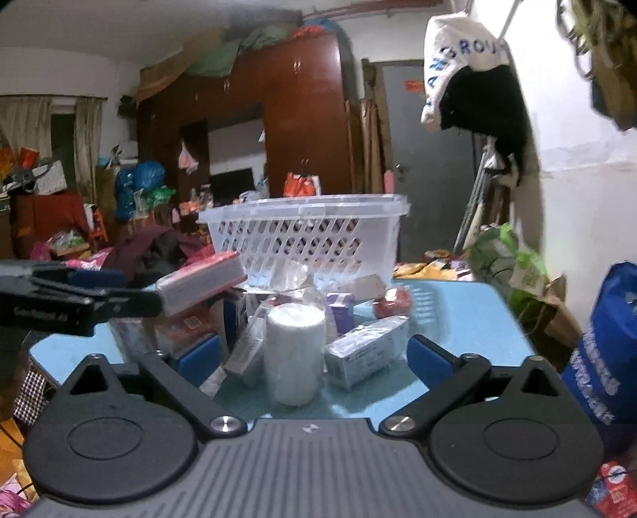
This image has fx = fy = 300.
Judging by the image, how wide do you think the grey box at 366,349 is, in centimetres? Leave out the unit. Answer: 3.9
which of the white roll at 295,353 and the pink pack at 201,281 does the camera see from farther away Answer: pink pack
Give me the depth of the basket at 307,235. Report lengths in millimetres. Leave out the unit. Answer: 346
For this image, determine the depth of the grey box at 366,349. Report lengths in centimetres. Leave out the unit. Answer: 21.3
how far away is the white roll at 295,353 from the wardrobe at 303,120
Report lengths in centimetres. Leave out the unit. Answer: 254.8
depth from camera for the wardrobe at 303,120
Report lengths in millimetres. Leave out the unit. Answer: 2360
